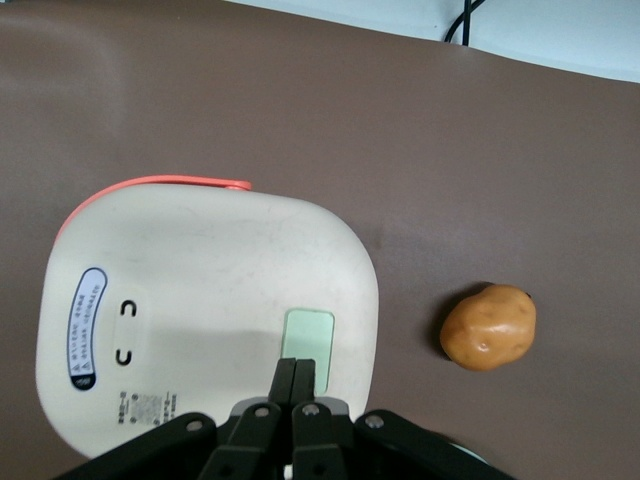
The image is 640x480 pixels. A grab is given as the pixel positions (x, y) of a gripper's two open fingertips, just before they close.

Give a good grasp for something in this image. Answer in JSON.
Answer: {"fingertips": [[466, 285], [505, 367]]}

